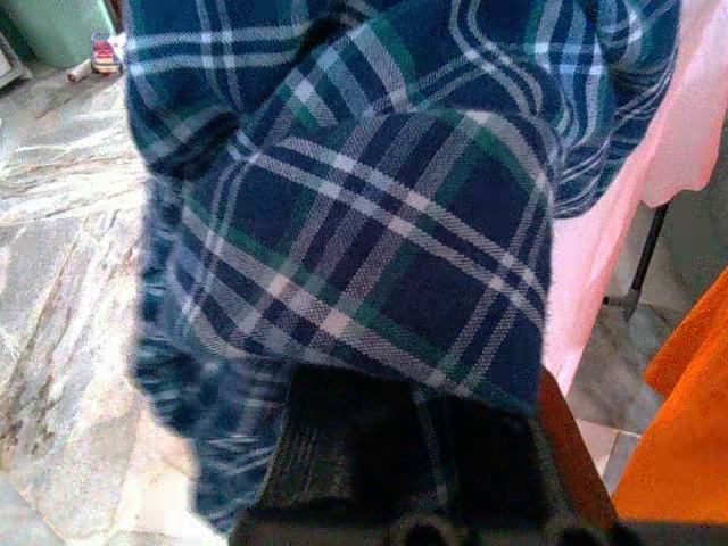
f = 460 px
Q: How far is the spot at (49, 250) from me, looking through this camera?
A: 1221 mm.
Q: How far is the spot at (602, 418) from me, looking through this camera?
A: 804 mm.
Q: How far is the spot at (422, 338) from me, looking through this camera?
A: 57 mm.
